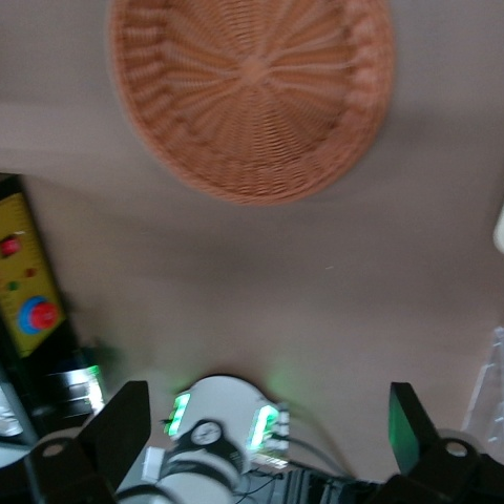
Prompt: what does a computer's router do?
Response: passes data between networks

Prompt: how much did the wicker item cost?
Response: i can't tell its price from the photo.

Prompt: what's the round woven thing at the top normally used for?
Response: it's normally used for holding or serving things like bread or fruit.

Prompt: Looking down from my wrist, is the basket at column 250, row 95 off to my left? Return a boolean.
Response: True

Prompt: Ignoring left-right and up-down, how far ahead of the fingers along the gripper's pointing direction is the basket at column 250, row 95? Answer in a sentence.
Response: The gripper's remaining advance to be level with the basket at column 250, row 95 is 13 inches.

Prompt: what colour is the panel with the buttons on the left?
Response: the panel is yellow.

